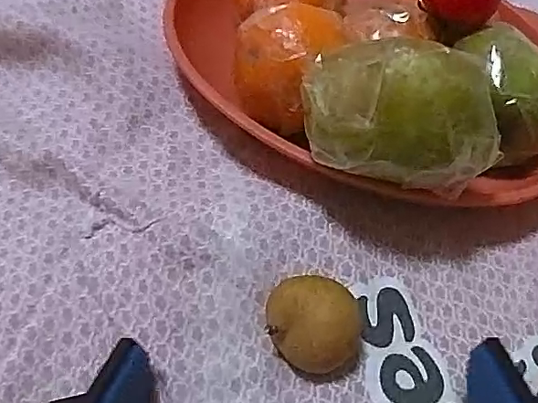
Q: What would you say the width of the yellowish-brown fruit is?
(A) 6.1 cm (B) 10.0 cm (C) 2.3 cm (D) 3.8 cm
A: (C) 2.3 cm
